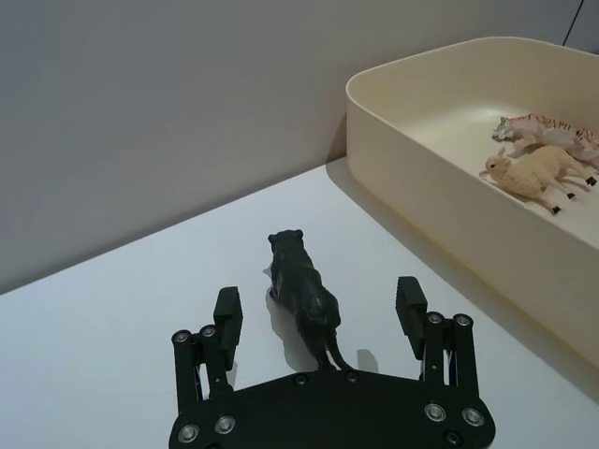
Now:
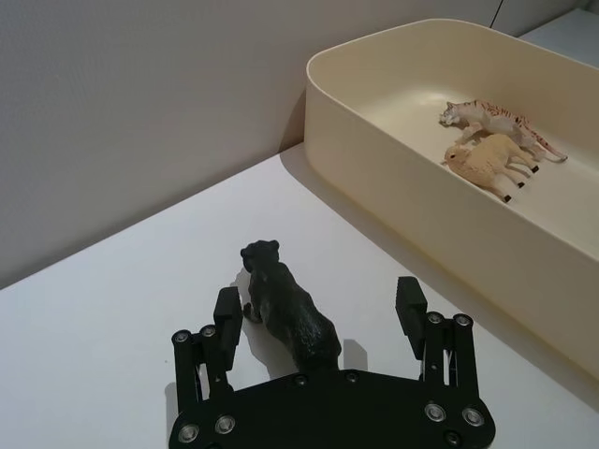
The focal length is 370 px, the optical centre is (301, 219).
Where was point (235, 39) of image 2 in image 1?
[279, 62]
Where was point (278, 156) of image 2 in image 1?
[324, 167]
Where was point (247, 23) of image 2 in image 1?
[290, 49]
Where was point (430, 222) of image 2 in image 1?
[453, 223]
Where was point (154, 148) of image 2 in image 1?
[211, 152]
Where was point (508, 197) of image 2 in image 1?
[557, 209]
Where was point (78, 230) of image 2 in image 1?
[148, 215]
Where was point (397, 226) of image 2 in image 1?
[426, 229]
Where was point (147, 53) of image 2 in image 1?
[205, 75]
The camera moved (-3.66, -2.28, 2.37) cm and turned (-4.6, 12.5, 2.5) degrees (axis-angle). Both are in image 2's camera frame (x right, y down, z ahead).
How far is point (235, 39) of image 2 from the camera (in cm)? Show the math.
Same point in image 1: (279, 62)
Lens distortion: small
Without the rotation = (279, 62) rotated by (4.6, -12.5, -2.5) degrees = (185, 21)
Parallax in x = 185 - 235 = -50 px
Pixels from centre = 185 - 301 = -116 px
Depth = (focal length · move right - pixels from centre · move ahead) / parallax = (370 · (-3.66) - (-116) · 2.37) / (-50) = (-1354.2 - (-274.92)) / (-50) = -1079.28 / (-50) = 21.6 cm
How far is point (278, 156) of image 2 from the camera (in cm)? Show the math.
Same point in image 1: (324, 167)
Lens distortion: small
Without the rotation = (324, 167) rotated by (4.6, -12.5, -2.5) degrees = (239, 136)
Parallax in x = 239 - 278 = -39 px
Pixels from centre = 239 - 301 = -62 px
Depth = (focal length · move right - pixels from centre · move ahead) / parallax = (370 · (-3.66) - (-62) · 2.37) / (-39) = (-1354.2 - (-146.94)) / (-39) = -1207.26 / (-39) = 31.0 cm
